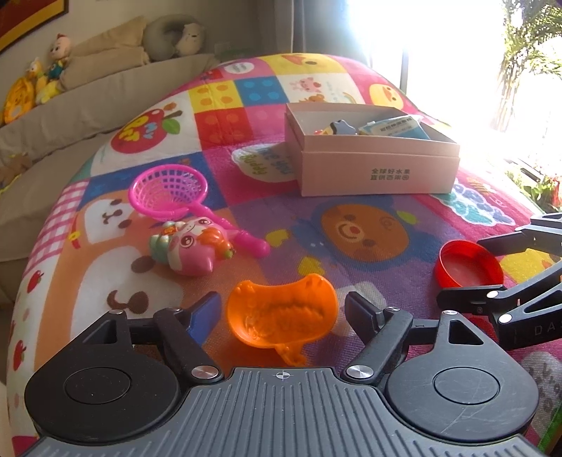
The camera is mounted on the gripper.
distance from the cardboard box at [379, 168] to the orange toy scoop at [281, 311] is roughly 198 millimeters
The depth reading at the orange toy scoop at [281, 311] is 127 millimeters.
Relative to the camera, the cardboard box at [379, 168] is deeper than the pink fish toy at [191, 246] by 89 millimeters.
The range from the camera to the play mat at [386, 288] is 177 millimeters.
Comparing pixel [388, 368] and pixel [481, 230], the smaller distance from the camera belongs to pixel [388, 368].
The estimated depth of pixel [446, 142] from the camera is 244 millimeters.
